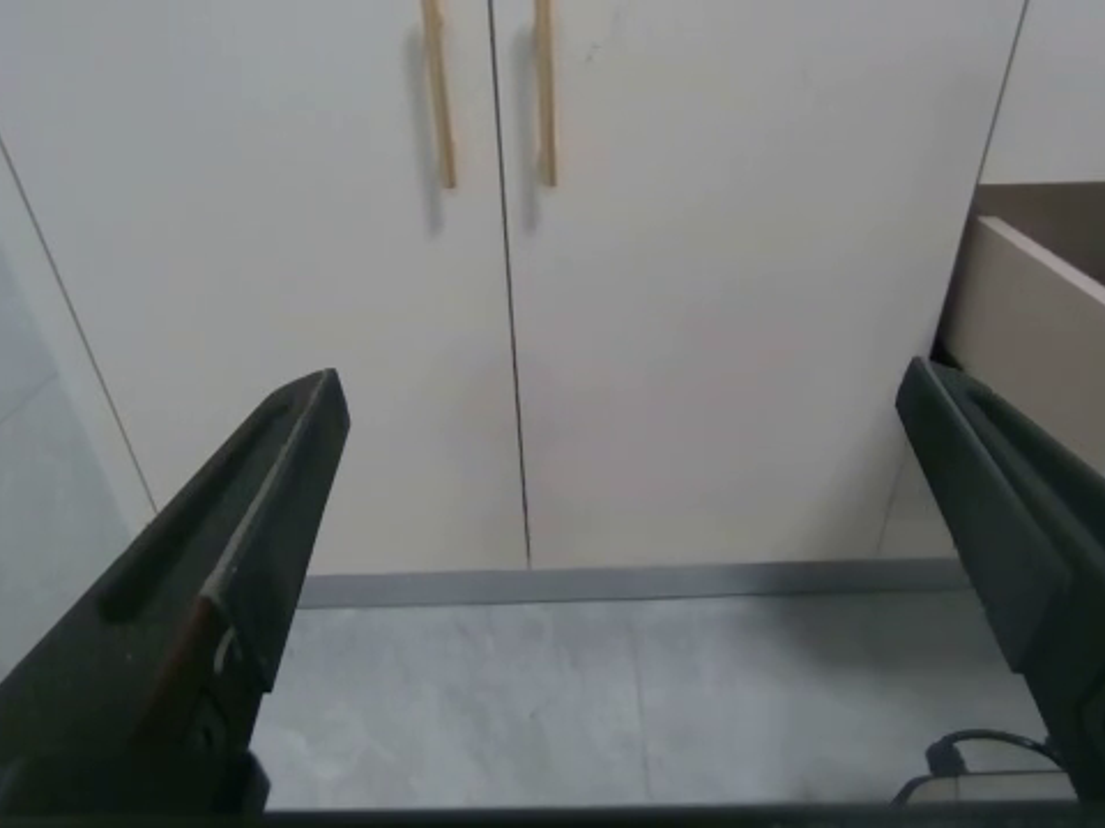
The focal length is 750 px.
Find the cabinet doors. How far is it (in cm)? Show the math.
Location: (710, 277)
Endpoints: (512, 284), (945, 284)
Size in the image = 945 - 512 = 433 px
Real size: about 38.2 cm
Distance from the camera = focal length * real size / size in the image = 750 * 38.2 / 433 = 66.2 cm
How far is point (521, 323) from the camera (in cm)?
67.0
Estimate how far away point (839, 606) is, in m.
0.955
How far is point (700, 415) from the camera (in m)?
0.738
